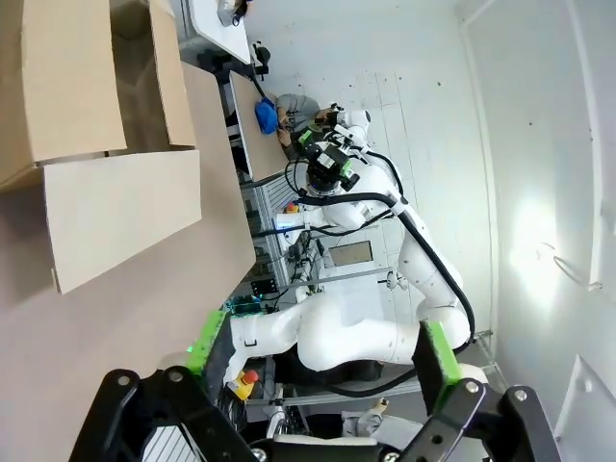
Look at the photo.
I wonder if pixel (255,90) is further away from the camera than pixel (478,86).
No
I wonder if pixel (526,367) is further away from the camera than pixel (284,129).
Yes
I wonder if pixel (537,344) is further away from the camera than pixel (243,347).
Yes
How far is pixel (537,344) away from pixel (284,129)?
Approx. 9.4 feet
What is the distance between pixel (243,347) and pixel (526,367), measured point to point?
Approx. 10.6 feet
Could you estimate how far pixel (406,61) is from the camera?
Approx. 9.7 feet
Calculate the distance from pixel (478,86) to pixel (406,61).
Approx. 2.5 feet
